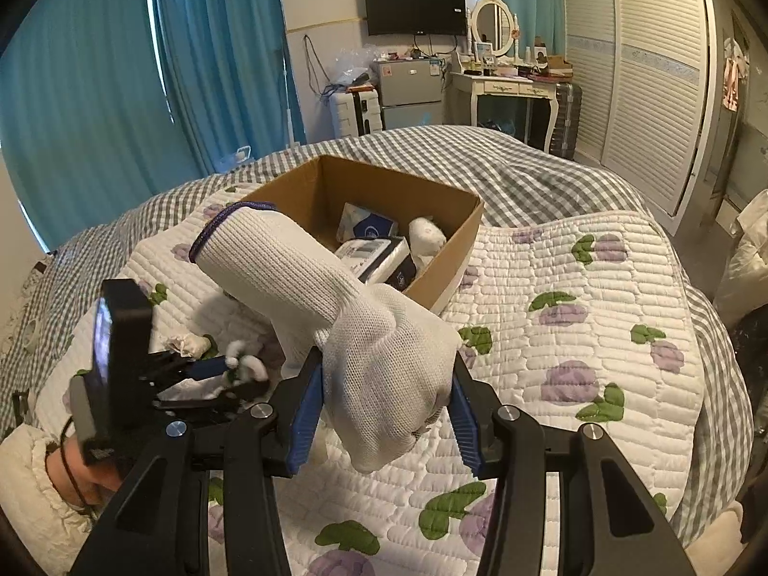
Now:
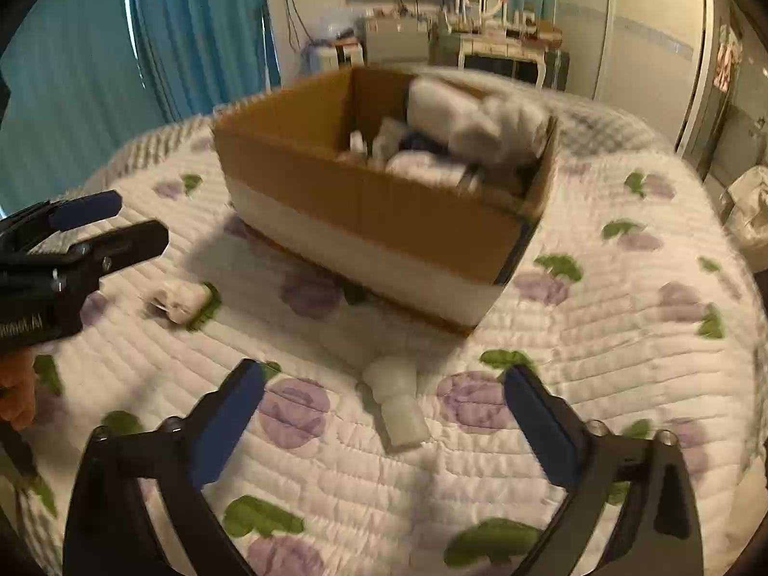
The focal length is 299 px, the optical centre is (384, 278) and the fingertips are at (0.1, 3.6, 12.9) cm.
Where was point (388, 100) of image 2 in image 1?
[354, 187]
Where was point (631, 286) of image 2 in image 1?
[529, 362]
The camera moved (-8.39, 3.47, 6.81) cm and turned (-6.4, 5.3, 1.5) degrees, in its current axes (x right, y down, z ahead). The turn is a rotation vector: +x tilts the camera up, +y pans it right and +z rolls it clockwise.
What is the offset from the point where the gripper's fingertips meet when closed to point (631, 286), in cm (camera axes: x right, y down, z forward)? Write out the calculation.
In image 1: (529, 362)
Lens distortion: too large to triangulate
Depth by eye ≈ 16.4 cm
Right of the camera ≈ 18.4 cm
Down from the camera ≈ 0.6 cm
Offset = (right, down, depth) - fingertips = (18.4, 0.6, 16.4) - (0.1, 3.6, 12.9) = (18.3, -3.0, 3.5) cm
Would the fingertips close on that exact spot? no
